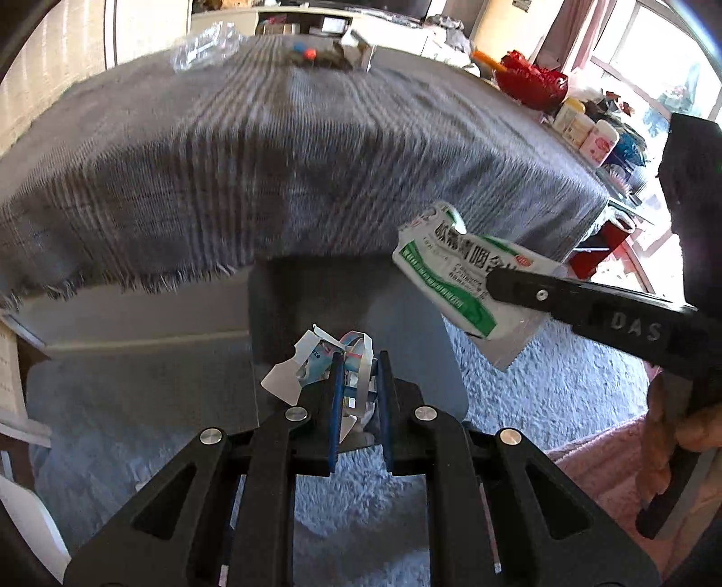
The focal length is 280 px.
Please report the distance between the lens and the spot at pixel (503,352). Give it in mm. 148
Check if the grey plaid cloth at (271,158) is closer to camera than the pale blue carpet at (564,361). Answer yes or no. Yes
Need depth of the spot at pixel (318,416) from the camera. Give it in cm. 7.9
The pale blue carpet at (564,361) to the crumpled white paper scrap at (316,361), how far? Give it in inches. 29.6
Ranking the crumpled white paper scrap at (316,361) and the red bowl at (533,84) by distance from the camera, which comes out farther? red bowl
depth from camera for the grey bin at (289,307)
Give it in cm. 25.1
